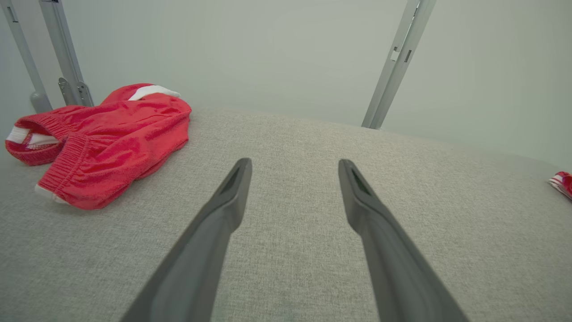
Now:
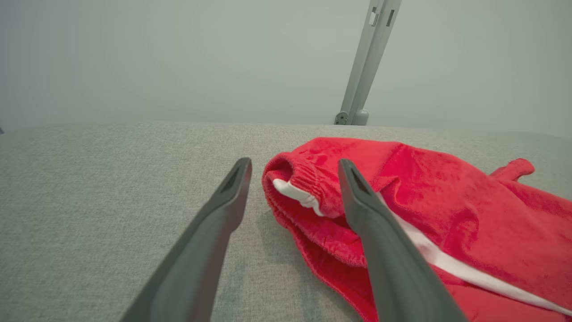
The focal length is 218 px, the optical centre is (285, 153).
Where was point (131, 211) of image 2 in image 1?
[233, 139]
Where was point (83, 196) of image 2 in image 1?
[204, 129]
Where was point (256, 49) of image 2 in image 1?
[301, 68]
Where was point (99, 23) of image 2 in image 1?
[192, 37]
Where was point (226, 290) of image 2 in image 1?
[291, 176]
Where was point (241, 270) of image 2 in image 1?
[298, 170]
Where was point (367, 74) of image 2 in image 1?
[387, 96]
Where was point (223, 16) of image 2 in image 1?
[281, 41]
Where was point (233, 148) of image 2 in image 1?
[289, 122]
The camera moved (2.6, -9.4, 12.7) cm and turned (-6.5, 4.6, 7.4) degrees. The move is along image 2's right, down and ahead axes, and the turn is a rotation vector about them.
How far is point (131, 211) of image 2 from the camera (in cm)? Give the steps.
In image 1: (233, 139)
Lens distortion: small
With the camera's turn undone = (233, 139) rotated by (6.5, -4.6, -7.4) degrees = (210, 122)
Parallax in y = 122 - 211 = -89 px
Pixels from centre = 122 - 153 = -31 px
Depth = (focal length * move down - pixels from centre * move ahead) / parallax = (218 * (-9.4) - (-31) * 12.7) / (-89) = (-2049.2 - (-393.7)) / (-89) = -1655.5 / (-89) = 18.6 cm
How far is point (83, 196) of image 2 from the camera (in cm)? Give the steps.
In image 1: (204, 129)
Lens distortion: too large to triangulate
Estimated depth ~ 18.9 cm
